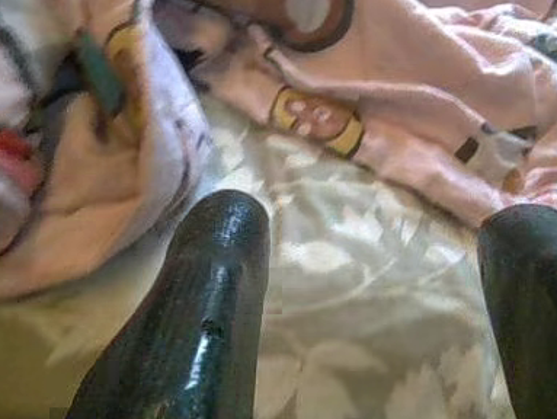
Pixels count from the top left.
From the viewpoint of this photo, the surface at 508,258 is 8.9 centimetres away.
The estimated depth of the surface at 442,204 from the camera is 36.8 centimetres.
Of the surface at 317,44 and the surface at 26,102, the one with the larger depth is the surface at 317,44.
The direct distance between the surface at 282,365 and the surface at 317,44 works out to 26.4 centimetres.
